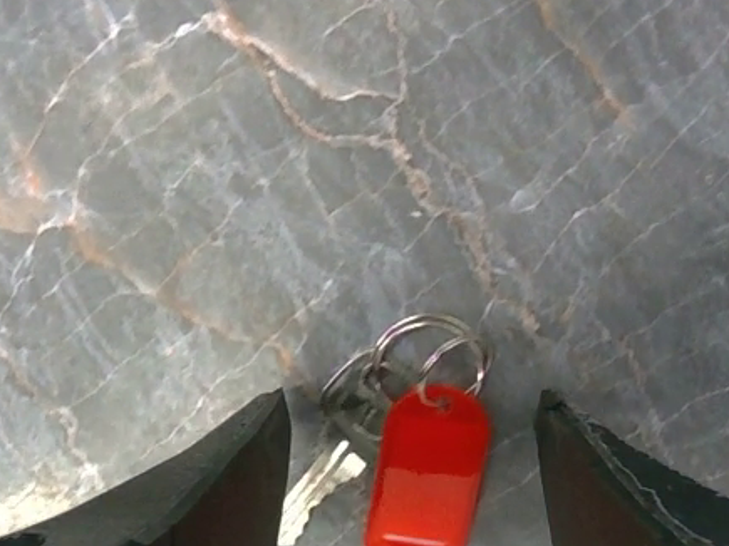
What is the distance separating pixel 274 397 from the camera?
14.5 cm

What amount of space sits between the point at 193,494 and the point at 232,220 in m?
0.072

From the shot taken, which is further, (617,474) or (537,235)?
(537,235)

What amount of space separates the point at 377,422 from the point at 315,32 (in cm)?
8.0

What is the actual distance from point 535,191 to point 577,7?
34 millimetres

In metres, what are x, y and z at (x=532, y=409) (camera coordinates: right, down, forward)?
(0.036, 0.029, 0.149)

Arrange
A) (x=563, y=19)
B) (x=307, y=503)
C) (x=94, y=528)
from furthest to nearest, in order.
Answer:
(x=307, y=503) → (x=563, y=19) → (x=94, y=528)

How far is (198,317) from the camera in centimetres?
15.7

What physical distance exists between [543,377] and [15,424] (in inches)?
4.66

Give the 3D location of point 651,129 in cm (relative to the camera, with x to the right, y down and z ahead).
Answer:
(5.5, -2.7, 13.7)

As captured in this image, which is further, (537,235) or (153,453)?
(153,453)

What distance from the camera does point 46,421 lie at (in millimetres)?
166

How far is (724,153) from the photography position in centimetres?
13.5

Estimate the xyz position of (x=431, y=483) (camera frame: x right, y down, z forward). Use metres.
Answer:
(0.014, 0.042, 0.141)

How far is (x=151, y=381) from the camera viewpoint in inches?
6.33

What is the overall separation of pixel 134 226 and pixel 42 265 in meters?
0.023

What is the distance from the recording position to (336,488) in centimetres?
15.9

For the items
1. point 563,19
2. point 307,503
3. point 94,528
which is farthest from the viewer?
point 307,503

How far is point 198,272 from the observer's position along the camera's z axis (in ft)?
0.509

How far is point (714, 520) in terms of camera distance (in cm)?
7.7

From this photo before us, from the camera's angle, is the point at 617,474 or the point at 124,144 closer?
the point at 617,474

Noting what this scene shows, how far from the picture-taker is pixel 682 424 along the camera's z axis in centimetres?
14.5
